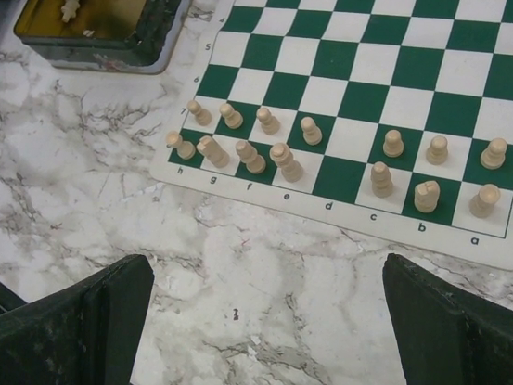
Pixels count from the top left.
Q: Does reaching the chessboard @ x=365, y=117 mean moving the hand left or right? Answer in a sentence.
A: Relative to the end effector, the chessboard falls on the right.
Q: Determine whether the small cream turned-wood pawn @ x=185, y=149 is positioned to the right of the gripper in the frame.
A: No
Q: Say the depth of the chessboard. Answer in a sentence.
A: Judging by eye, the chessboard is 0.344 m from the camera.
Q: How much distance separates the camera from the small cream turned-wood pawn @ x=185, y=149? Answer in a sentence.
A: The small cream turned-wood pawn @ x=185, y=149 sits 0.380 m from the camera.
